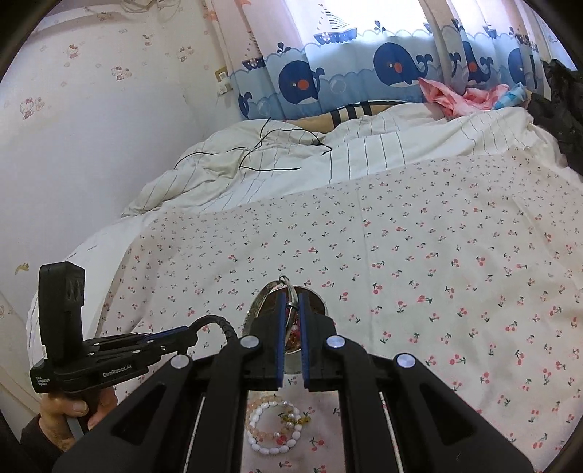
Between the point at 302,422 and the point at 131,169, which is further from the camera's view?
the point at 131,169

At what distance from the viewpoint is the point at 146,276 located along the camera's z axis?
17.95 inches

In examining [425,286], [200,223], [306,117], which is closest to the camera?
[425,286]

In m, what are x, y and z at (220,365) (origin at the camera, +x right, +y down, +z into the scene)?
(-0.025, 0.041, 0.065)

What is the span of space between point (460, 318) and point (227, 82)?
4.333ft

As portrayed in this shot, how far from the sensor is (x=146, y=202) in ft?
2.307

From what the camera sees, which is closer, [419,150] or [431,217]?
[431,217]

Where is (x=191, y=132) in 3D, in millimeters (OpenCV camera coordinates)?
(-577, -636, 1069)

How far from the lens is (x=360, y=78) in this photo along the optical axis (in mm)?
792

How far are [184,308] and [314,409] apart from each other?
0.297 m

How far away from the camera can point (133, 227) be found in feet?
1.792

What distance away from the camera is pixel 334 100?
0.896m

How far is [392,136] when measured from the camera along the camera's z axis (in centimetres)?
58.5

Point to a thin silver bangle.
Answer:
[290, 291]

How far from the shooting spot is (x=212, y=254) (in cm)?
47.3

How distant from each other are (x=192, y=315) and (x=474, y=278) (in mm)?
438

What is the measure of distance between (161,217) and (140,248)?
15.5 cm

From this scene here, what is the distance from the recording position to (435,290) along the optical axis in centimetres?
22.8
